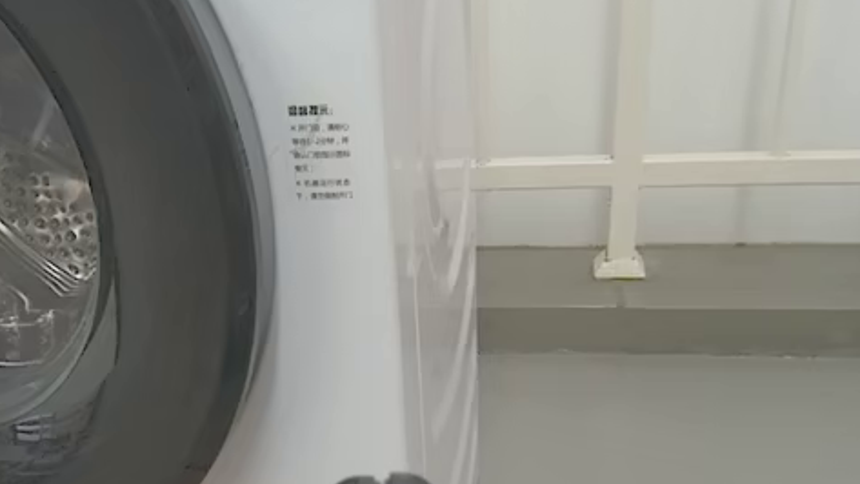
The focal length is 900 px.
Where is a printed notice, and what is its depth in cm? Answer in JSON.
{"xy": [319, 133], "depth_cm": 42.9}
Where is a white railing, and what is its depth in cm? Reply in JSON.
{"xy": [624, 170], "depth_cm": 124.2}
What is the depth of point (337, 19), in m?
0.40
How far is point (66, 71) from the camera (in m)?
0.41
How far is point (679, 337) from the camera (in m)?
1.25
